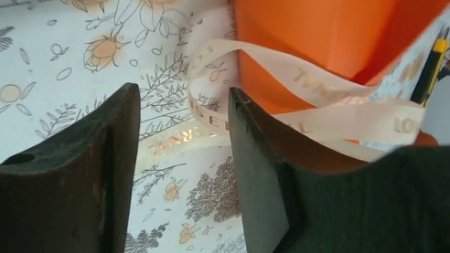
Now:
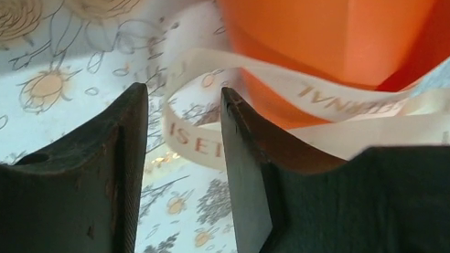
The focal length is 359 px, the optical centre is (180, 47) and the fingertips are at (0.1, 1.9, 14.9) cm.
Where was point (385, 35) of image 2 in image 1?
[359, 33]
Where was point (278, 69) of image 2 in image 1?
[279, 55]
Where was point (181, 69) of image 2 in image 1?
[199, 59]
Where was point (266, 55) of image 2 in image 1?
[271, 45]
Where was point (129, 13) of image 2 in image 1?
[171, 3]
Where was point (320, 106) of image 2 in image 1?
[309, 90]
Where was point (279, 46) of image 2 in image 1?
[282, 36]
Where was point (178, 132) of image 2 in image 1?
[196, 108]
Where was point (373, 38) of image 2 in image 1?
[351, 34]
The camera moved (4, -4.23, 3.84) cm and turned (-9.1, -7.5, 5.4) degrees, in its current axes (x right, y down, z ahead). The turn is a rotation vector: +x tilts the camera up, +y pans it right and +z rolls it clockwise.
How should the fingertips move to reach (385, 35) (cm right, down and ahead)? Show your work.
In image 1: (359, 33)
Lens distortion: small
Without the rotation = (359, 33) rotated by (9.1, 7.5, -5.4) degrees = (422, -50)
Parallax in y = -50 - 35 = -85 px
Pixels from centre = -50 - 47 = -97 px
Depth = (focal length · move down - pixels from centre · move ahead) / parallax = (359 · (-4.23) - (-97) · 3.84) / (-85) = (-1518.57 - (-372.48)) / (-85) = -1146.09 / (-85) = 13.5 cm
Right of the camera = (x - centre x) · depth / focal length = (385 - 180) · 13.5 / 359 = 7.7 cm
Down from the camera = (y - centre y) · depth / focal length = (35 - 47) · 13.5 / 359 = -0.5 cm
From the fingertips = (right, down, depth) - fingertips = (7.7, -0.5, 13.5) - (0.1, 1.9, 14.9) = (7.6, -2.4, -1.4) cm
Between the fingers? no
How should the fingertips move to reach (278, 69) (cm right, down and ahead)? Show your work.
In image 1: (279, 55)
Lens distortion: small
Without the rotation = (279, 55) rotated by (9.1, 7.5, -5.4) degrees = (331, -16)
Parallax in y = -16 - 69 = -85 px
Pixels from centre = -16 - 47 = -63 px
Depth = (focal length · move down - pixels from centre · move ahead) / parallax = (359 · (-4.23) - (-63) · 3.84) / (-85) = (-1518.57 - (-241.92)) / (-85) = -1276.65 / (-85) = 15.0 cm
Right of the camera = (x - centre x) · depth / focal length = (278 - 180) · 15.0 / 359 = 4.1 cm
Down from the camera = (y - centre y) · depth / focal length = (69 - 47) · 15.0 / 359 = 0.9 cm
From the fingertips = (right, down, depth) - fingertips = (4.1, 0.9, 15.0) - (0.1, 1.9, 14.9) = (4.0, -1.0, 0.1) cm
Between the fingers? maybe
